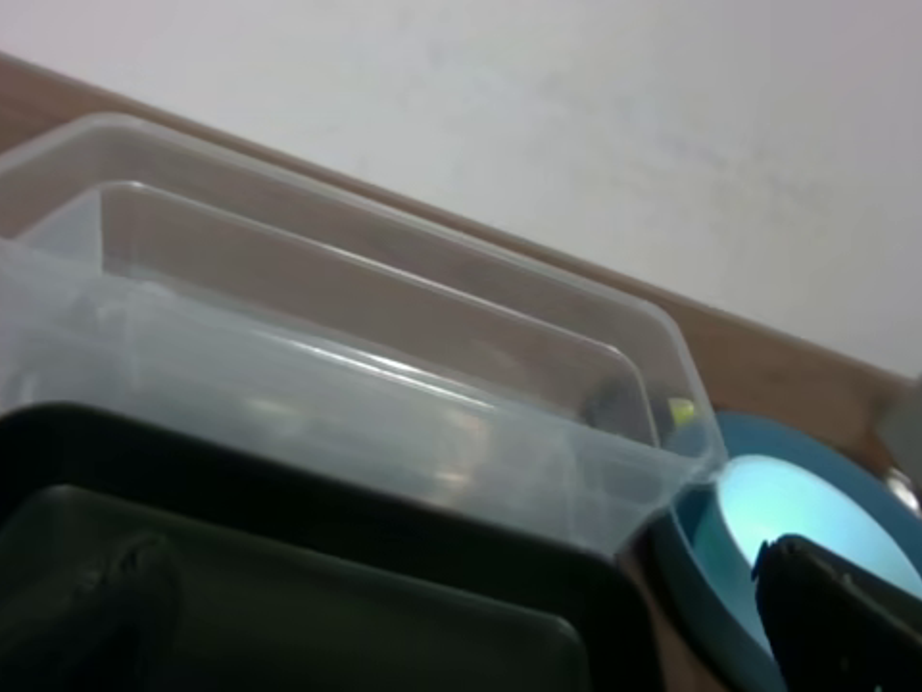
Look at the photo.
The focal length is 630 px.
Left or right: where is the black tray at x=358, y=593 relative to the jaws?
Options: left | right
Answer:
left
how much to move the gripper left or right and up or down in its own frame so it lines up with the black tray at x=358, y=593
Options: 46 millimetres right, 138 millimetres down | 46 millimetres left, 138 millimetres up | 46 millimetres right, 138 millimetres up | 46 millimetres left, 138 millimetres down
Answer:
46 millimetres left, 138 millimetres down
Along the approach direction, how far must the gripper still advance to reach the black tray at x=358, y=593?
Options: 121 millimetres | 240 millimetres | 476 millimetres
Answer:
121 millimetres
